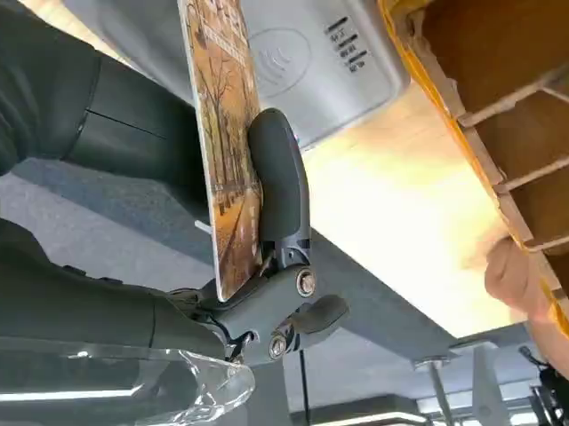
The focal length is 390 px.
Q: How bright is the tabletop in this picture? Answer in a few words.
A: Very bright, nearly washed out
Q: The flat grey card reader at 307,62 and the surface at 540,113: distance?
A: 3.1 in
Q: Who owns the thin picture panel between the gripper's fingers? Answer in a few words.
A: Can't tell from the photo
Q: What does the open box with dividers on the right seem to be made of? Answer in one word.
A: Cardboard
Q: which is deeper the surface at 540,113 or the flat grey card reader at 307,62
A: the flat grey card reader at 307,62
